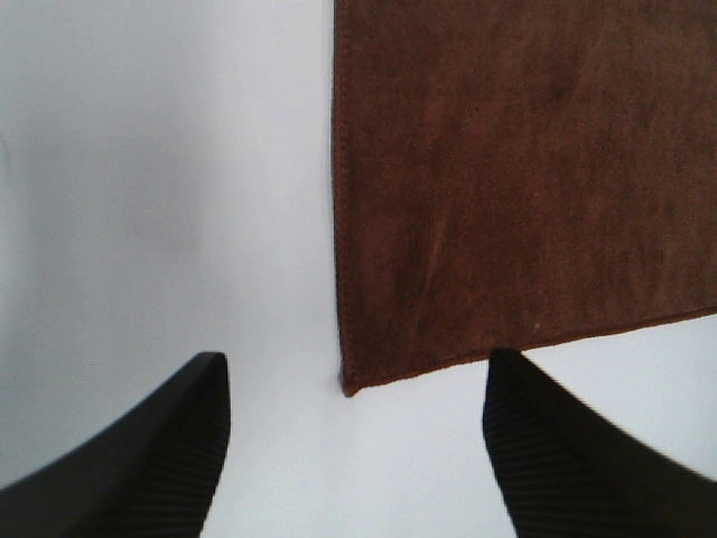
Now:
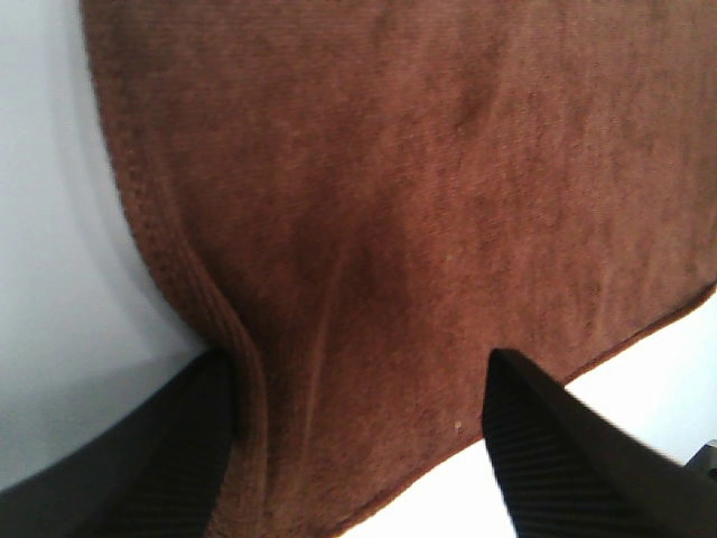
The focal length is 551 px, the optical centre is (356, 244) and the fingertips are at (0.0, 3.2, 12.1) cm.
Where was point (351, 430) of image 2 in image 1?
[458, 296]
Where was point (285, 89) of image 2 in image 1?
[435, 58]
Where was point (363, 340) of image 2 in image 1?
[471, 235]
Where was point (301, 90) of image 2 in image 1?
[445, 60]
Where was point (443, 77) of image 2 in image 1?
[537, 68]
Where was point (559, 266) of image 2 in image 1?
[626, 228]
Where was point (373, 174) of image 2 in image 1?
[486, 121]
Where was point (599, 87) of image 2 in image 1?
[663, 97]
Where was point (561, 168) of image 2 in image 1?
[629, 151]
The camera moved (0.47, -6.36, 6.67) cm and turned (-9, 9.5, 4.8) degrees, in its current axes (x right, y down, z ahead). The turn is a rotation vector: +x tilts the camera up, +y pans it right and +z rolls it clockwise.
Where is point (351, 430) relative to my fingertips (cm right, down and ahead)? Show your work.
Same point in image 1: (458, 296)
Lens distortion: small
Corrected for the turn = (458, 296) rotated by (9, -9.5, -4.8) degrees = (366, 204)
Parallax in y = 204 − 430 = -226 px
Pixels from centre = 204 − 244 = -40 px
Depth = (focal length × move down − pixels from centre × move ahead) ÷ parallax = (551 × (-6.36) − (-40) × 6.67) ÷ (-226) = (-3504.36 − (-266.8)) ÷ (-226) = -3237.56 ÷ (-226) = 14.3 cm
Right of the camera = (x − centre x) × depth ÷ focal length = (351 − 356) × 14.3 ÷ 551 = -0.1 cm
Down from the camera = (y − centre y) × depth ÷ focal length = (430 − 244) × 14.3 ÷ 551 = 4.8 cm
From the fingertips = (right, down, depth) − fingertips = (-0.1, 4.8, 14.3) − (0.0, 3.2, 12.1) = (-0.1, 1.6, 2.2) cm
Between the fingers? no
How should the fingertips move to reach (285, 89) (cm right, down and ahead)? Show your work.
Same point in image 1: (435, 58)
Lens distortion: small
Corrected for the turn = (435, 58) rotated by (9, -9.5, -4.8) degrees = (325, -45)
Parallax in y = -45 − 89 = -134 px
Pixels from centre = -45 − 244 = -289 px
Depth = (focal length × move down − pixels from centre × move ahead) ÷ parallax = (551 × (-6.36) − (-289) × 6.67) ÷ (-134) = (-3504.36 − (-1927.63)) ÷ (-134) = -1576.73 ÷ (-134) = 11.8 cm
Right of the camera = (x − centre x) × depth ÷ focal length = (285 − 356) × 11.8 ÷ 551 = -1.5 cm
Down from the camera = (y − centre y) × depth ÷ focal length = (89 − 244) × 11.8 ÷ 551 = -3.3 cm
From the fingertips = (right, down, depth) − fingertips = (-1.5, -3.3, 11.8) − (0.0, 3.2, 12.1) = (-1.5, -6.5, -0.3) cm
Between the fingers? no
